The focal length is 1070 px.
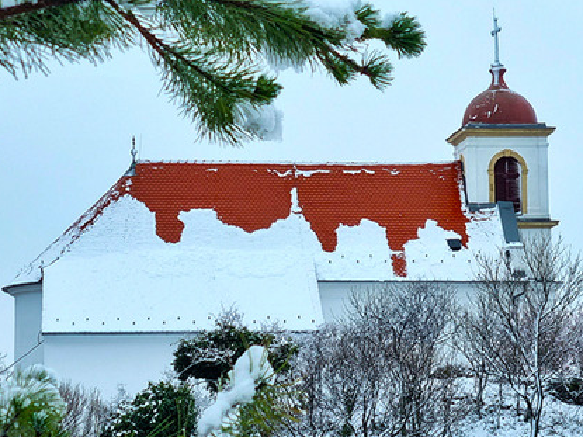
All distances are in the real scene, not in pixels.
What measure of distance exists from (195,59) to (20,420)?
1.14 meters

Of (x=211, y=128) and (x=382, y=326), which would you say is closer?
(x=211, y=128)

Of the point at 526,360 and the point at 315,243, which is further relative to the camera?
the point at 315,243

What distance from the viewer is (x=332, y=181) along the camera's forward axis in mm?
27737

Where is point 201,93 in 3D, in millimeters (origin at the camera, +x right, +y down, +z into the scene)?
(-187, -264, 2272)

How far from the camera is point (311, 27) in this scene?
210 cm

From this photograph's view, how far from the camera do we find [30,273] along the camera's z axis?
26.4 meters

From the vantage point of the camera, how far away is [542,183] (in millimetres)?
27649

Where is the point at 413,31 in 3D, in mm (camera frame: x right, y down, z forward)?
(254, -388, 2191)

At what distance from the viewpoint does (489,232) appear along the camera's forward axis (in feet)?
86.2

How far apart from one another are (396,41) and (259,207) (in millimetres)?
24867

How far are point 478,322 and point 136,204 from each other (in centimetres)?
933

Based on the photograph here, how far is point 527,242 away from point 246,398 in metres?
24.6

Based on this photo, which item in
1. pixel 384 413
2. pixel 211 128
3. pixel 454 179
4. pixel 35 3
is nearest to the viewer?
pixel 35 3

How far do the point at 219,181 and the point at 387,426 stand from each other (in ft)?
37.0

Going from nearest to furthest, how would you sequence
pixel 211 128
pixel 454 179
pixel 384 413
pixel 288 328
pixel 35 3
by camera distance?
pixel 35 3, pixel 211 128, pixel 384 413, pixel 288 328, pixel 454 179

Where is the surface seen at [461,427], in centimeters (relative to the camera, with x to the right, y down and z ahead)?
(333, 409, 2083)

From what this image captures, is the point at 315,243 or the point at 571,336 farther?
the point at 315,243

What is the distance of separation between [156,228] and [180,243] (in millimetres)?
745

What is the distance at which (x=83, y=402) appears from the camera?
18730 mm

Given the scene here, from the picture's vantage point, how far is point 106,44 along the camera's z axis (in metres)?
2.11

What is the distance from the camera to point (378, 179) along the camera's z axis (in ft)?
91.2

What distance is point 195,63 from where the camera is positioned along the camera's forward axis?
2233mm
